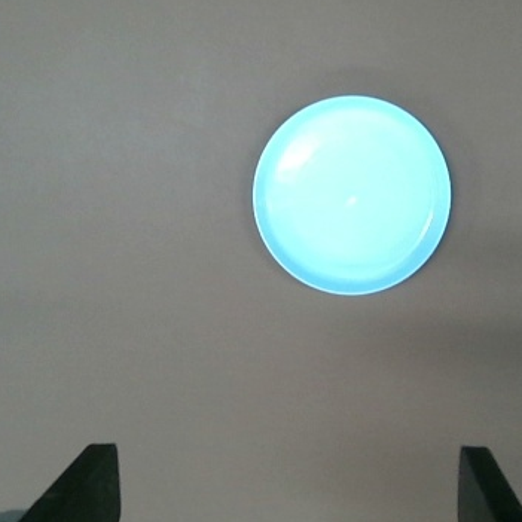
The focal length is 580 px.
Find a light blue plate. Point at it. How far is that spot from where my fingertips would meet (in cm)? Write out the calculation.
Where the fingertips would meet: at (288, 478), depth ~ 16.4 cm
Light blue plate: at (351, 180), depth ~ 55.5 cm
Forward = object depth - fingertip depth = 55.5 - 16.4 = 39.1 cm
Right of the fingertips ~ 3.6 cm
Down from the fingertips ~ -13.9 cm
Distance = sqrt(forward**2 + right**2 + down**2) = sqrt(39.1**2 + 3.6**2 + (-13.9)**2) = 41.7 cm
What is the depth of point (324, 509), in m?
0.604
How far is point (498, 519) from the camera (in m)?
0.116
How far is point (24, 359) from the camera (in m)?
0.601
